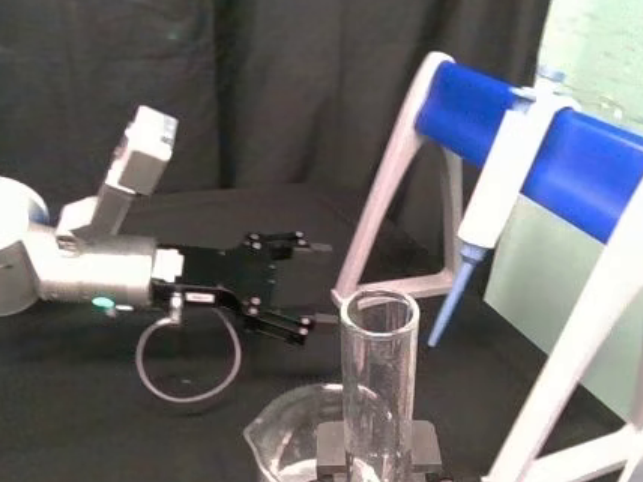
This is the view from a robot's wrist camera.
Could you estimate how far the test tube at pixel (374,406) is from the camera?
12.8 centimeters

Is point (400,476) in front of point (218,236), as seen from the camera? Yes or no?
Yes

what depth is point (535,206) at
100.5 centimeters

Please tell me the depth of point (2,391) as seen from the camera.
49.9 centimeters

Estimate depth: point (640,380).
45.8 centimeters

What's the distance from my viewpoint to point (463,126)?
51.4 centimeters

